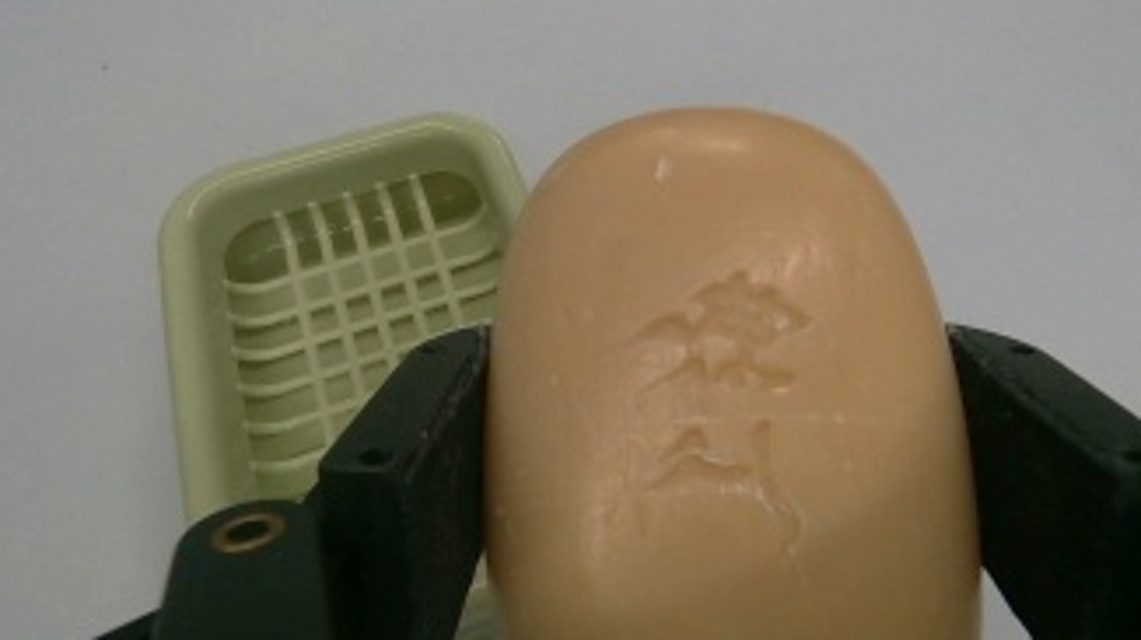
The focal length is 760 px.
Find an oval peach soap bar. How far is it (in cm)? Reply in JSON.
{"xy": [733, 522], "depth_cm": 7.3}
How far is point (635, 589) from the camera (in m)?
0.07
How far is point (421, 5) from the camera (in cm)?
26.0
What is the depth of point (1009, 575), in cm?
8.1
